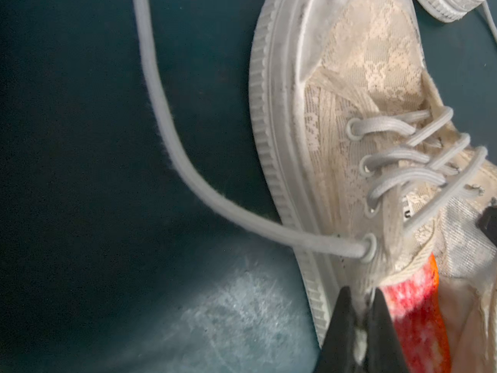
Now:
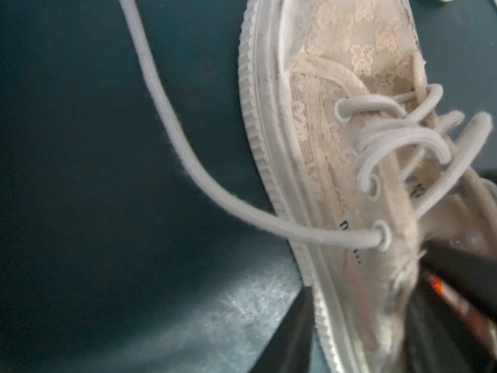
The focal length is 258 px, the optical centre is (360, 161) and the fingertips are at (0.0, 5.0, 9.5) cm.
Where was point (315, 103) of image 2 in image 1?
[328, 117]
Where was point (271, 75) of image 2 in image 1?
[286, 85]
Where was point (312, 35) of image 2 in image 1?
[330, 50]
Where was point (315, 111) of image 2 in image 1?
[328, 125]
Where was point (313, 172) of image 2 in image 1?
[321, 183]
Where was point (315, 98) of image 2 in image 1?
[329, 113]
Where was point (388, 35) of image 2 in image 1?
[401, 53]
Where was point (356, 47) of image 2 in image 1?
[370, 63]
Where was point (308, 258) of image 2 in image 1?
[313, 263]
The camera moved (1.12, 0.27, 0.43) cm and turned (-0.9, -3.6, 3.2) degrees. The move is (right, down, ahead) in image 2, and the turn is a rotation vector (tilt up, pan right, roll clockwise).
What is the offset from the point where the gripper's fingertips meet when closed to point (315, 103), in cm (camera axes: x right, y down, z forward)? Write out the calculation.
Same point in image 1: (328, 117)
Lens distortion: small
Corrected for the turn = (328, 117) rotated by (0.9, 3.6, -3.2) degrees = (342, 114)
Disparity in x = 342 − 315 = 27 px
Pixels from centre = 342 − 360 = -18 px
Depth = (focal length × move right − pixels from centre × move ahead) ÷ disparity = (258 × 1.12 − (-18) × 0.43) ÷ 27 = (288.96 − (-7.74)) ÷ 27 = 296.7 ÷ 27 = 11.0 cm
Right of the camera ≈ -1.9 cm
Down from the camera ≈ -2.3 cm
From the fingertips = (right, down, depth) − fingertips = (-1.9, -2.3, 11.0) − (0.0, 5.0, 9.5) = (-1.9, -7.3, 1.5) cm
Would closing now pinch that exact spot? no
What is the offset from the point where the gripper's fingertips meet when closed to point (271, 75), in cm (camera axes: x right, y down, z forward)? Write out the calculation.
Same point in image 1: (286, 85)
Lens distortion: small
Corrected for the turn = (286, 85) rotated by (0.9, 3.6, -3.2) degrees = (299, 86)
Disparity in x = 299 − 271 = 28 px
Pixels from centre = 299 − 360 = -61 px
Depth = (focal length × move right − pixels from centre × move ahead) ÷ disparity = (258 × 1.12 − (-61) × 0.43) ÷ 28 = (288.96 − (-26.23)) ÷ 28 = 315.19 ÷ 28 = 11.3 cm
Right of the camera ≈ -3.9 cm
Down from the camera ≈ -3.5 cm
From the fingertips = (right, down, depth) − fingertips = (-3.9, -3.5, 11.3) − (0.0, 5.0, 9.5) = (-3.9, -8.5, 1.8) cm
Would closing now pinch that exact spot? no
